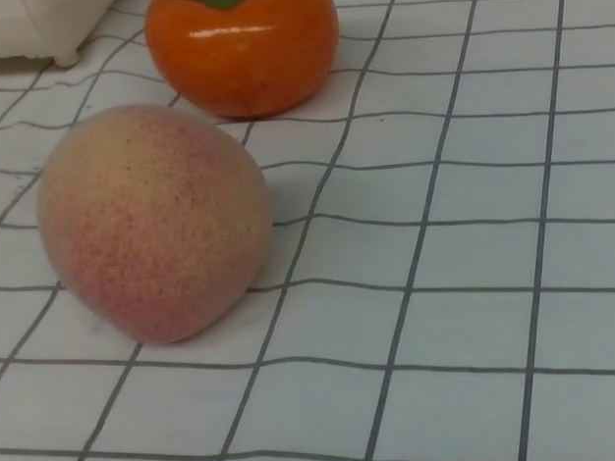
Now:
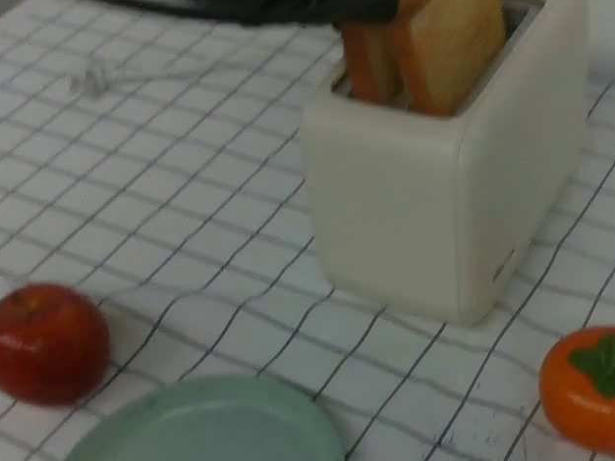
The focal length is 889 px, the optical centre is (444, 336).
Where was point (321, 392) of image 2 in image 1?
out of view
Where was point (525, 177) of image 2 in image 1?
out of view
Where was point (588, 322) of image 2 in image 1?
hidden
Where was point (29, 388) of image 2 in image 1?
out of view
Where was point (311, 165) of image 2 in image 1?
out of view
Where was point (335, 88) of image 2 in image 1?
out of view
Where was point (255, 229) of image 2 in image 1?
out of view
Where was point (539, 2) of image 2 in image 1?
out of view
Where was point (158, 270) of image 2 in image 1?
out of view
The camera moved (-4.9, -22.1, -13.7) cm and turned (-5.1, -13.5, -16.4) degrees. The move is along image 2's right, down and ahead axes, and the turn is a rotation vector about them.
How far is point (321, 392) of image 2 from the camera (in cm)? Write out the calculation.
Match in image 1: out of view, so can't triangulate
Depth ≈ 61.4 cm
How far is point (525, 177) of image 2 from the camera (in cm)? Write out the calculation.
Match in image 1: out of view, so can't triangulate
Depth ≈ 60.6 cm
